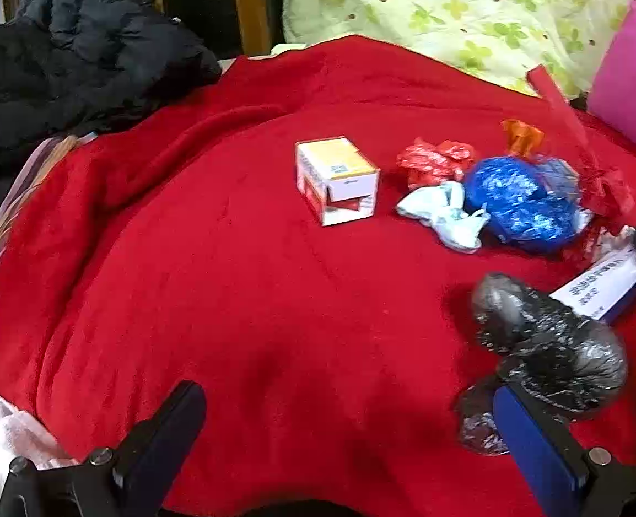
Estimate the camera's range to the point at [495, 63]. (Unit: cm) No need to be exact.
69 cm
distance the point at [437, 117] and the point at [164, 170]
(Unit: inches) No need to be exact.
16 in
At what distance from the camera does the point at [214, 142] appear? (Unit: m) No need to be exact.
0.47 m
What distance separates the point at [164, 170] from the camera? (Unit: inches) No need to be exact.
16 in
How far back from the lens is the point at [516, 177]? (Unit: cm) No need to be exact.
23 cm
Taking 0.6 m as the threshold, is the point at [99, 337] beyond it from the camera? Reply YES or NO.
NO
